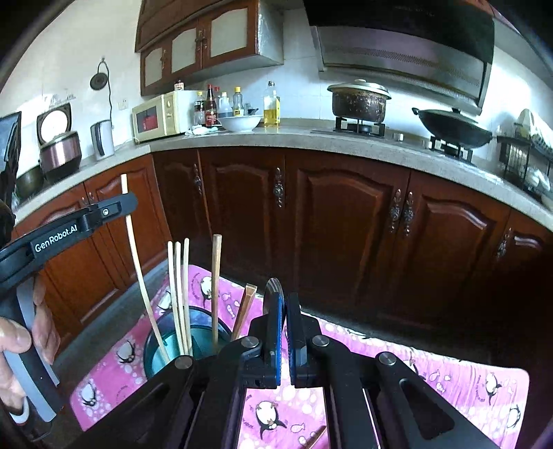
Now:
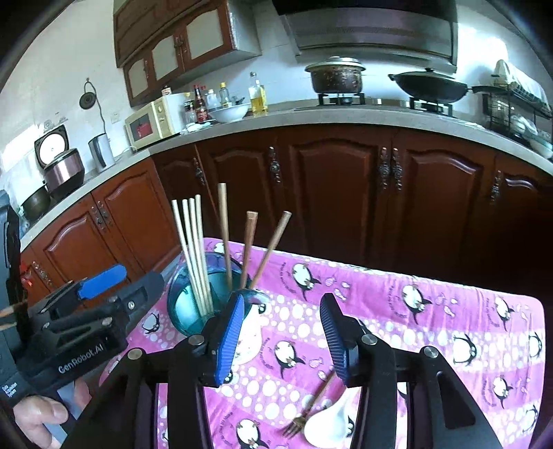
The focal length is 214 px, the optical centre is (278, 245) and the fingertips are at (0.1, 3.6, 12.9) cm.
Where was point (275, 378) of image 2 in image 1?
[254, 437]
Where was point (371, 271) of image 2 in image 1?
[369, 340]
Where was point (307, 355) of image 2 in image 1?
[289, 419]
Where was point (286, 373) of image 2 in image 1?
[265, 434]
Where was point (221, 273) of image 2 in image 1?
[205, 329]
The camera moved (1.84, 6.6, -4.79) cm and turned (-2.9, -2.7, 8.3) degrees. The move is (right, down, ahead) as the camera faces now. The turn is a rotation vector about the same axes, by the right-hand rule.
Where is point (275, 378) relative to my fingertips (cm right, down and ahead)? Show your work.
In image 1: (254, 437)
Lens distortion: too large to triangulate
Depth by eye ~ 26.5 cm
Right of the camera ~ -0.4 cm
Down from the camera ~ 19.1 cm
From the fingertips = (right, down, depth) - fingertips = (-0.4, 19.1, 26.5) - (0.1, 3.6, 12.9) = (-0.5, 15.5, 13.6) cm
Would closing now pinch that exact spot? no
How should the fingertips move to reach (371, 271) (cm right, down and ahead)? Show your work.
In image 1: (369, 340)
Lens distortion: too large to triangulate
Depth by eye ~ 32.8 cm
Right of the camera ~ 15.2 cm
Down from the camera ~ 4.3 cm
From the fingertips = (right, down, depth) - fingertips = (15.2, 4.3, 32.8) - (0.1, 3.6, 12.9) = (15.1, 0.7, 19.9) cm
Would closing now pinch that exact spot? no
